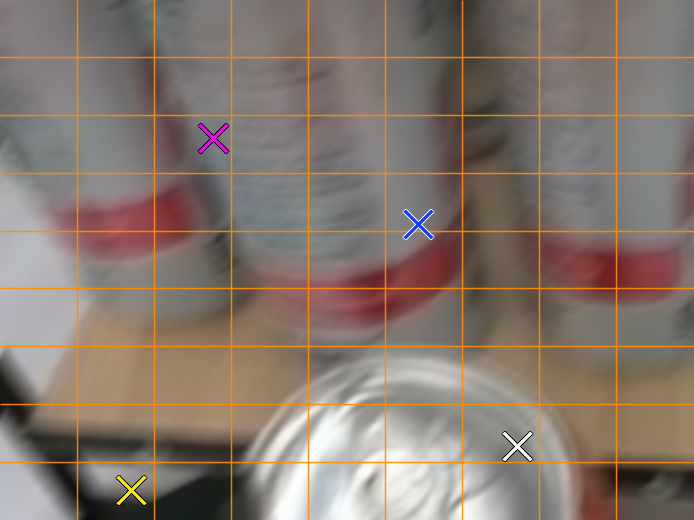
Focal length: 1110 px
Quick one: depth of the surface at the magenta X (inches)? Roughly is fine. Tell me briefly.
It's 9 inches away.
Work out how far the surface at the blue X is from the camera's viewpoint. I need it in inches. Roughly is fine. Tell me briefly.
9 inches or so.
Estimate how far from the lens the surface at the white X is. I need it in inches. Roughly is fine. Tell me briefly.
Approximately 7 inches.
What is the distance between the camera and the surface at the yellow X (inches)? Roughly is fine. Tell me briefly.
That's 12 inches.
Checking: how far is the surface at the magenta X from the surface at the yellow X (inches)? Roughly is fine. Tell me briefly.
Close to 5 inches.
